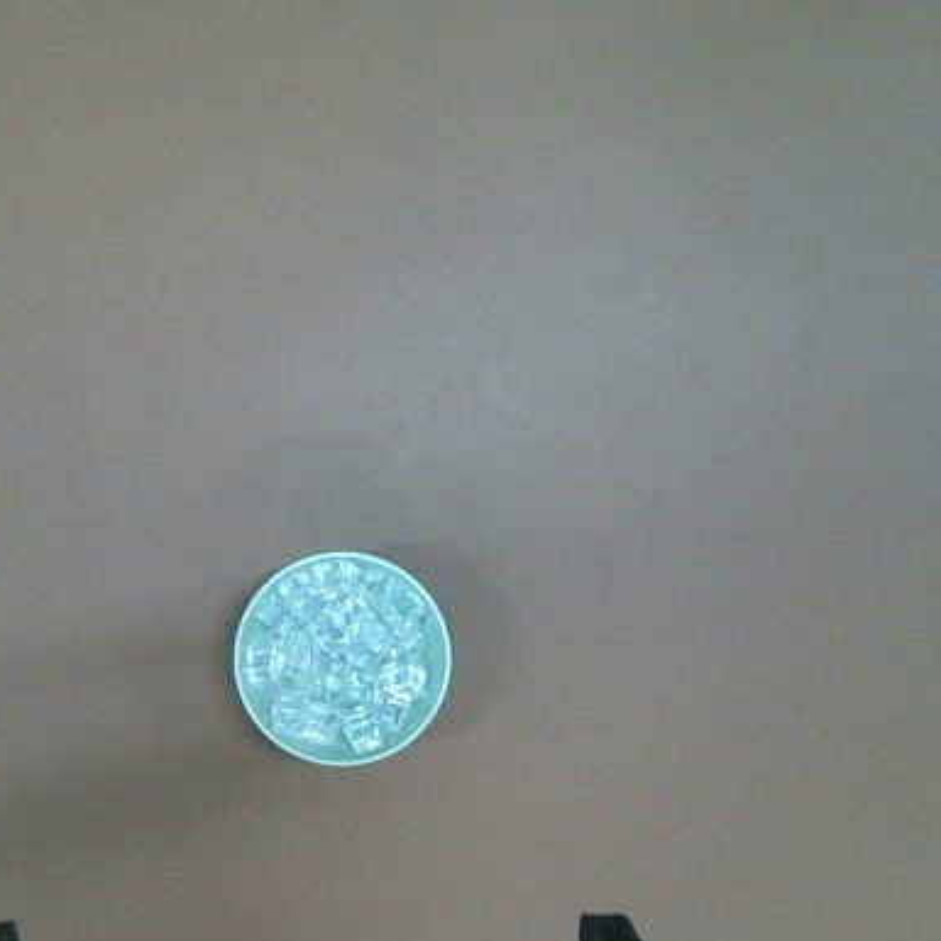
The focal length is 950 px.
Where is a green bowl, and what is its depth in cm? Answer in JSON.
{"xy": [438, 646], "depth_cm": 59.9}
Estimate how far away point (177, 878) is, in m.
0.655
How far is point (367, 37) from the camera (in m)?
0.595
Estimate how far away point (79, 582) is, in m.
0.631
